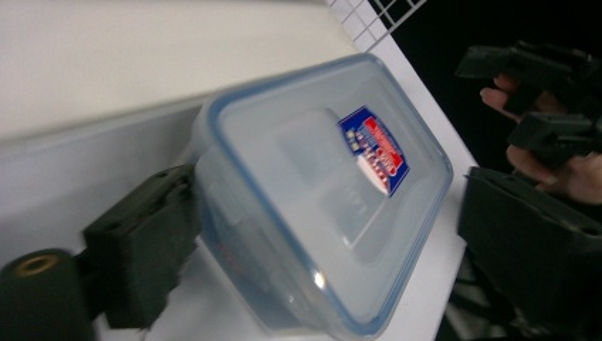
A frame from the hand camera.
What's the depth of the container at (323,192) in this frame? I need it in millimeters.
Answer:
Around 142 millimeters.
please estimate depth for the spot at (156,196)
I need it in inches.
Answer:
It's 3.0 inches away.
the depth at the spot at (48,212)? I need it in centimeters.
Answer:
It's 13.1 centimeters away.
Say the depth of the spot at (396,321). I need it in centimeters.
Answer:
About 23.6 centimeters.
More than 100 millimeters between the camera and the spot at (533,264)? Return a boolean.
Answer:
False
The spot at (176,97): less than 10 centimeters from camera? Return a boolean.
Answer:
False
